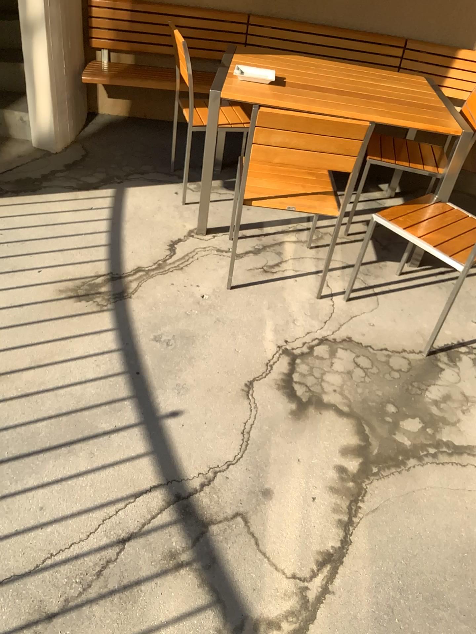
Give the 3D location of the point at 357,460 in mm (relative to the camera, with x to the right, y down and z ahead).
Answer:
(404, 499, 1820)

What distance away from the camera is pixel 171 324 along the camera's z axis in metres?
2.23

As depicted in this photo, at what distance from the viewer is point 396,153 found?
10.1ft

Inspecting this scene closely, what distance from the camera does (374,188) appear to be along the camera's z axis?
3441 millimetres

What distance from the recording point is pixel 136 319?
2230mm

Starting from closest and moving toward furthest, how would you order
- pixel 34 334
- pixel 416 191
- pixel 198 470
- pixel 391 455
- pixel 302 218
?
pixel 198 470, pixel 391 455, pixel 34 334, pixel 302 218, pixel 416 191

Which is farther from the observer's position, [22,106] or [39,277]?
[22,106]

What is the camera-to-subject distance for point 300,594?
144 cm

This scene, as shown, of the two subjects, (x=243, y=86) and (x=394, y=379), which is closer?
(x=394, y=379)

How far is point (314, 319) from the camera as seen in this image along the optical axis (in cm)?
240

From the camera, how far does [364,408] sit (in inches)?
79.2

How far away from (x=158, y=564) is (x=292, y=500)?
453 mm

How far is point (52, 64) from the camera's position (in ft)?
10.1

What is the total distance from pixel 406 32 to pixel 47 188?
262cm

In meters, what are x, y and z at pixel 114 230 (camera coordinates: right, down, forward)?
(-0.65, -0.44, 2.75)

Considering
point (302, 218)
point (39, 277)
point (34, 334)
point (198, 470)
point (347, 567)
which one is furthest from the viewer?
point (302, 218)

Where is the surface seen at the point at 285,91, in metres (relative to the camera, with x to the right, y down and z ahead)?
(0.22, -1.05, 2.50)

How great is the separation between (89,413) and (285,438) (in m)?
0.68

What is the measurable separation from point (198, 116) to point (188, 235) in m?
0.65

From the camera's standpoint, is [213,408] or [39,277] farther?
[39,277]

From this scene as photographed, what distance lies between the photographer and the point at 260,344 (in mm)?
2219

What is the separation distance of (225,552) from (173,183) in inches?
91.8

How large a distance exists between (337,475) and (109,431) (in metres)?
0.77
